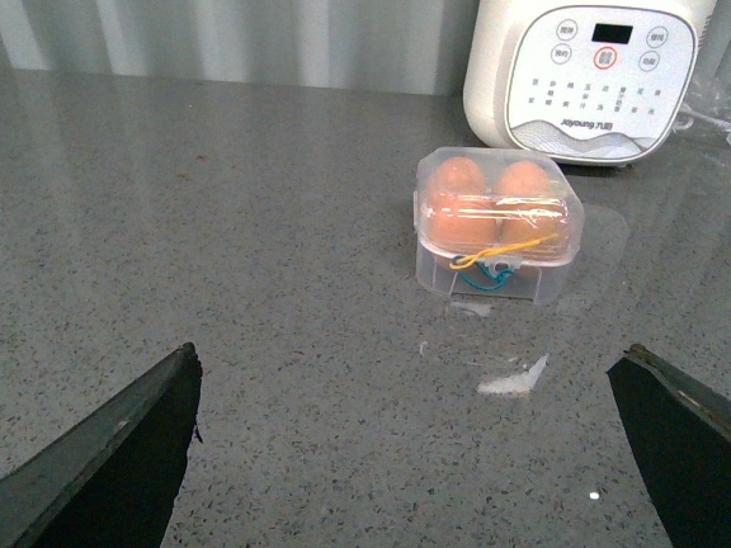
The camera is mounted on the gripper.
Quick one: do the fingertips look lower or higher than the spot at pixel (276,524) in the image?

The fingertips are higher in the image.

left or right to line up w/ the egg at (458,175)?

Right!

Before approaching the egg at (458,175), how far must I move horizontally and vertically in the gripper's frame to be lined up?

Move 0.056 m to the right and 0.052 m down.

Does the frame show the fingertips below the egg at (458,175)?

Yes.

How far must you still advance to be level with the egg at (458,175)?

0.238 m along the approach axis.

